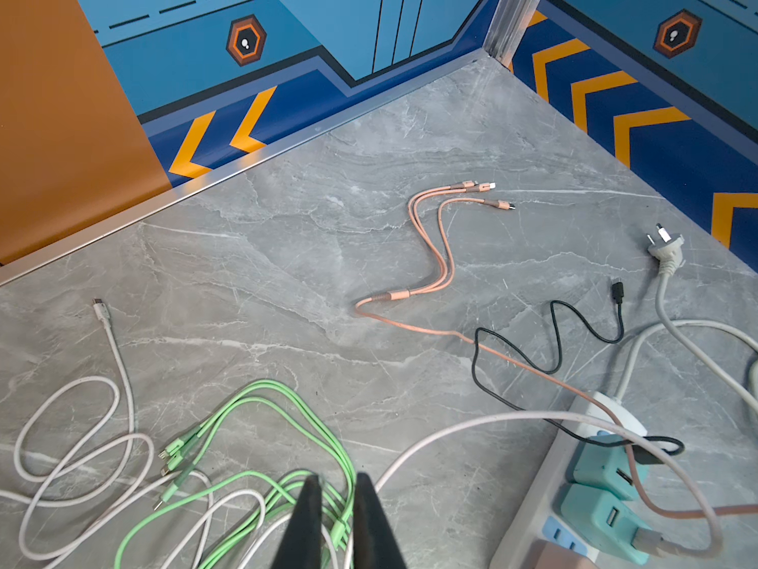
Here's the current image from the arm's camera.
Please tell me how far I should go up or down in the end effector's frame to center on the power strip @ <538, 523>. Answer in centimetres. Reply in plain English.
The up/down offset of the power strip @ <538, 523> from the tool axis, in the tool frame, is 18.2 cm down.
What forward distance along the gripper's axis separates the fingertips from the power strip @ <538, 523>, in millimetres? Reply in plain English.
Only counting the approach direction, the power strip @ <538, 523> is forward of the fingertip plane by 103 mm.
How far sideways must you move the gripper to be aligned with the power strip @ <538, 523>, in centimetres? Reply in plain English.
For the fingers to line up with the power strip @ <538, 523>, the hand should shift 15.6 cm right.
